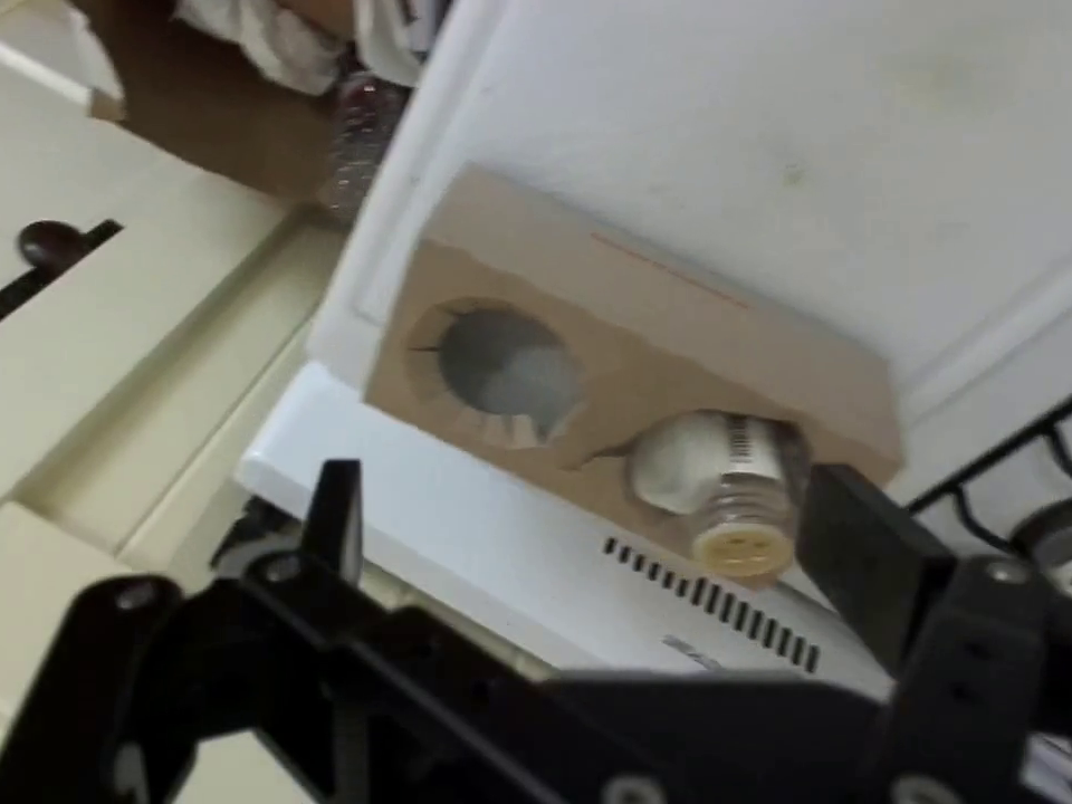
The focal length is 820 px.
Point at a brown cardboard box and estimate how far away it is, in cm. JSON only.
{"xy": [678, 347], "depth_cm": 33.0}
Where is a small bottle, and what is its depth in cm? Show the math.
Pixel: (717, 467)
Endpoints: (702, 565), (727, 413)
Size in pixels = √((727 − 702)² + (565 − 413)²) = 154 px
Physical size ≈ 6.6 cm
Depth = focal length × physical size / size in pixels = 820 × 6.6 / 154 = 35.1 cm
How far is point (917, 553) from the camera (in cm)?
12.5
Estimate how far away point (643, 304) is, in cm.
34.4
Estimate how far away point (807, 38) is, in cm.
31.3
